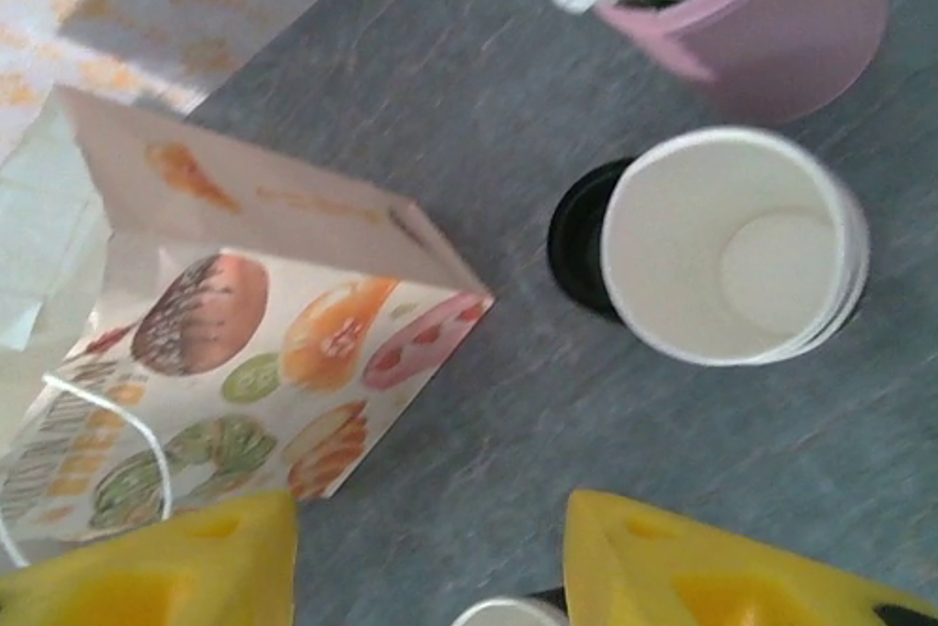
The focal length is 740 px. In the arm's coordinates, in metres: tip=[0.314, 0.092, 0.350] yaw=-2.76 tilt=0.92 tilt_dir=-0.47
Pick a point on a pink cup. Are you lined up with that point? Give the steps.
Pink cup: pixel (775, 38)
Where the gripper would land if it went straight down: (899, 427)
Gap right in the picture ≈ -0.014 m
Gap up in the picture ≈ 0.164 m
Picture right, in the arm's axes = (cos(yaw), sin(yaw)) = (cos(-2.76), sin(-2.76)) = (-0.928, -0.372)
Picture up, in the arm's axes = (-sin(yaw), cos(yaw)) = (0.372, -0.928)
Move = gap right × picture right + gap up × picture up = -0.014 × (-0.928, -0.372) + 0.164 × (0.372, -0.928) = (0.074, -0.147) m
Goal = tip + move = (0.314, 0.092) + (0.074, -0.147) = (0.388, -0.055) m
Length of the move = √(0.074² + (-0.147)²) = 0.165 m
Lined up (within 0.02 m)? 0.165 ≥ 0.02, so no
